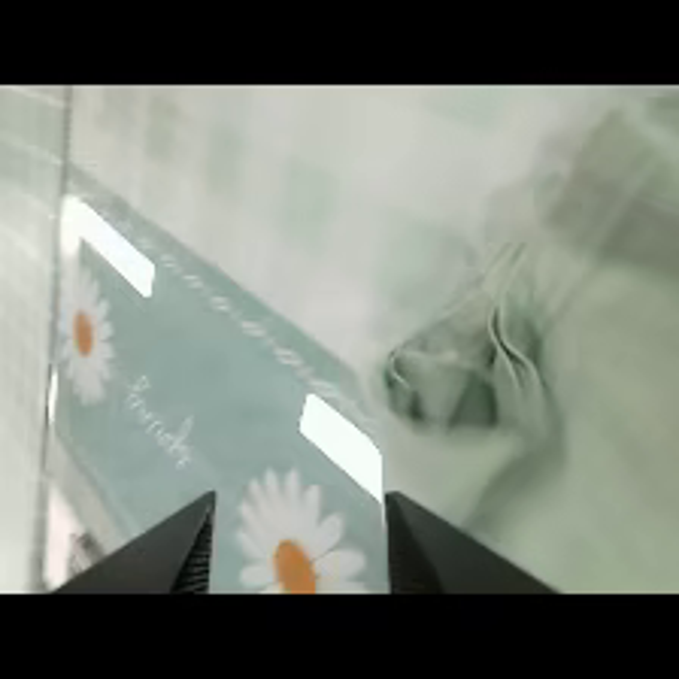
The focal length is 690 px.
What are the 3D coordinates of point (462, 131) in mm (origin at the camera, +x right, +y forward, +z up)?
(65, 271, 96)

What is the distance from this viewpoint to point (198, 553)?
0.557ft

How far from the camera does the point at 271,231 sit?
0.38 m

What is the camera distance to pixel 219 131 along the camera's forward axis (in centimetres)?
41.4

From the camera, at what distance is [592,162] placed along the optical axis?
0.755ft

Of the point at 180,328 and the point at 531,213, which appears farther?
the point at 180,328

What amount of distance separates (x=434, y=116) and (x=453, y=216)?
0.136 feet

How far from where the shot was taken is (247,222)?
15.84 inches

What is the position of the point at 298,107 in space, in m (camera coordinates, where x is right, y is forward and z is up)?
(0.002, 0.351, 0.136)

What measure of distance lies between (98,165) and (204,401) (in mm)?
236

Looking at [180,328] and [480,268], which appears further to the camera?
[180,328]

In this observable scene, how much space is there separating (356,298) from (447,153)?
0.268 ft

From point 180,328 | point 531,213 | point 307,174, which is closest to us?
point 531,213

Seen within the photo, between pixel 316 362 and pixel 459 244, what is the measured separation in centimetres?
11.1

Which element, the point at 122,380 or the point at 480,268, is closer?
the point at 480,268

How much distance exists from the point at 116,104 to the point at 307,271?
10.35 inches

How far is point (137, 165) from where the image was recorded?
51.0cm

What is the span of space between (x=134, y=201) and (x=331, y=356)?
0.25 m

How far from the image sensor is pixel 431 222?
0.29m

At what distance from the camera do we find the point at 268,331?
0.40 metres

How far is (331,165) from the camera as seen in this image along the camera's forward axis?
335mm

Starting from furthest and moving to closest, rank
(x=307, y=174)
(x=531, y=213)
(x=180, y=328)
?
(x=180, y=328) > (x=307, y=174) > (x=531, y=213)

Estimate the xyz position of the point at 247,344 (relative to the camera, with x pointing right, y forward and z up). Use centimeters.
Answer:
(-2.9, 41.9, 2.0)
